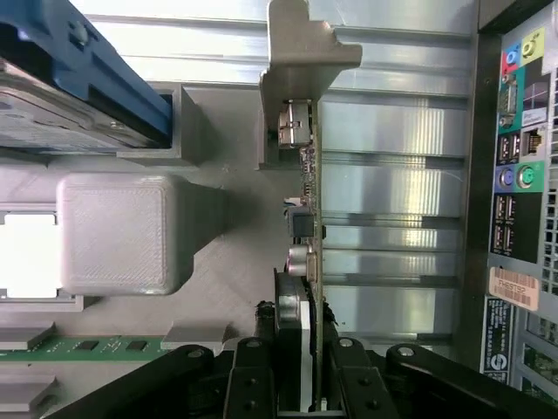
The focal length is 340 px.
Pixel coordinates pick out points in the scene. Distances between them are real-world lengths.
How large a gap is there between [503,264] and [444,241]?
0.123ft

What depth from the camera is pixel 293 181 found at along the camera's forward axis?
219mm

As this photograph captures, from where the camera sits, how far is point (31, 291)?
20.1 centimetres

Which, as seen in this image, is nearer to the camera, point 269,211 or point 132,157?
point 132,157

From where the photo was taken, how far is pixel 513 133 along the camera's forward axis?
0.633 feet

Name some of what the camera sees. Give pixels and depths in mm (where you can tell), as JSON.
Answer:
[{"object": "bracket", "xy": [302, 52]}, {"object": "tray", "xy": [226, 279], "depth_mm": 221}, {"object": "gpu", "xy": [307, 218], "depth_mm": 130}]

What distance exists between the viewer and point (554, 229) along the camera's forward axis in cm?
16.5

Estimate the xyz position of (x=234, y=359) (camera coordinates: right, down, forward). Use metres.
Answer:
(-0.012, 0.041, 0.096)

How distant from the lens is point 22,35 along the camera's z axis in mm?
71

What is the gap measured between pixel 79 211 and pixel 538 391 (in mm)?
248

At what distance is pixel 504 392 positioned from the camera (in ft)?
0.268

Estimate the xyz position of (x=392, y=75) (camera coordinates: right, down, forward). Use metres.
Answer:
(0.075, -0.090, 0.222)

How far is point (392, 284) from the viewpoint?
228 mm

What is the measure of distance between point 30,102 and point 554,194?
0.716ft

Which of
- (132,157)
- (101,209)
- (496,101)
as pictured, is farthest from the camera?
(496,101)

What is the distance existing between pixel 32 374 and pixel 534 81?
0.341 m

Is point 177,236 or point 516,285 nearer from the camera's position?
point 177,236

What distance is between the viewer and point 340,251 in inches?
8.93
